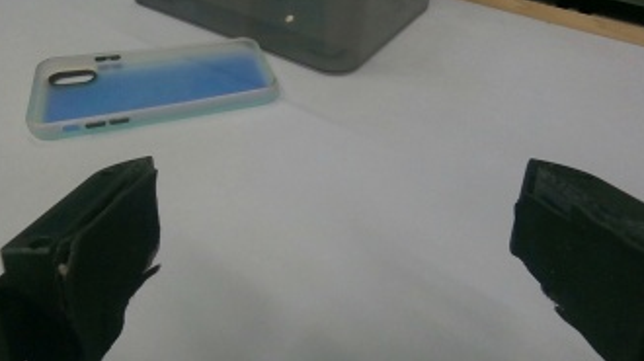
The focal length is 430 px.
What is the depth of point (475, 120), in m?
0.259
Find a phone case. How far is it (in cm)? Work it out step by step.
Pixel: (98, 92)
Edges: (30, 102), (267, 64)
Apparent size = sqrt((267 - 30)**2 + (102 - 64)**2) = 240 px
Real size ~ 15.3 cm
Depth = focal length * real size / apparent size = 430 * 15.3 / 240 = 27.4 cm
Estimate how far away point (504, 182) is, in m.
0.219
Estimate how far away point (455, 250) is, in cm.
18.8
